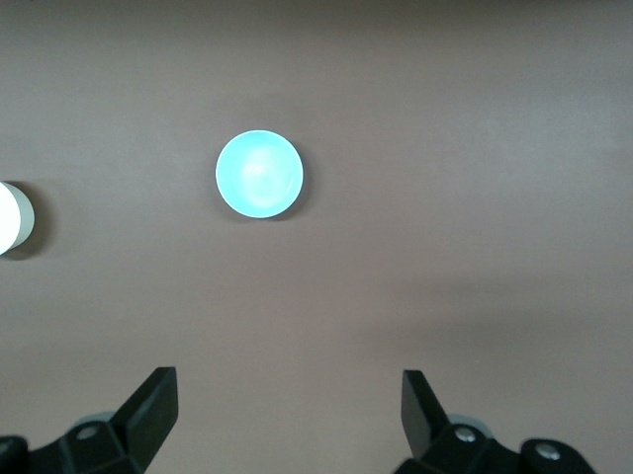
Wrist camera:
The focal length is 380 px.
Which of these two is further from the camera: the surface at [144, 455], the white bowl near [12, 220]?
Answer:
the white bowl near [12, 220]
What is the depth value of the blue bowl near [259, 175]? Round it. Write numbers in words.
Answer:
fifty-six centimetres
Tell me the distance from the camera to the surface at [96, 99]. Round it. Write numbers in words.
Answer:
fifty-six centimetres
Not the pixel distance, the real one: how far is the blue bowl near [259, 175] from the white bowl near [12, 220]? Round it. Write numbers in words.
Answer:
thirty-five centimetres
How much distance separates the camera from the surface at [426, 336]? Round it. Write numbers in words.
Answer:
fifty-nine centimetres
Give me the direct distance from the surface at [134, 89] to the surface at [144, 455]. Round it. Write numbers in words.
Answer:
fifty-seven centimetres
How far from the camera would you say the surface at [31, 133] is? Round it. Write numbers in words.
Answer:
fifty-six centimetres
